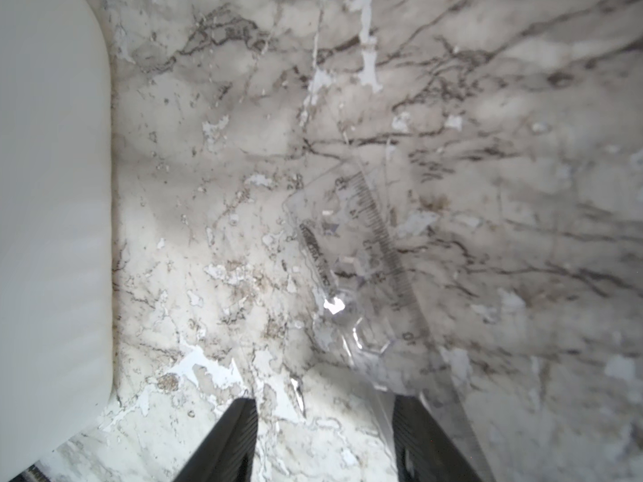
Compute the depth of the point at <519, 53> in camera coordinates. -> 7.4 centimeters.
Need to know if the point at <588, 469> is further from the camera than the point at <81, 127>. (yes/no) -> No.
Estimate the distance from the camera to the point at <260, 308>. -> 12.0 centimeters.
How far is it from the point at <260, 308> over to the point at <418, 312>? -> 6.1 centimeters.
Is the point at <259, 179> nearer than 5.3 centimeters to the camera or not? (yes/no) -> No.
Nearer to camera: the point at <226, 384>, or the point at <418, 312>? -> The point at <418, 312>.
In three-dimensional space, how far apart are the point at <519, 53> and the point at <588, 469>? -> 10.1 centimeters.
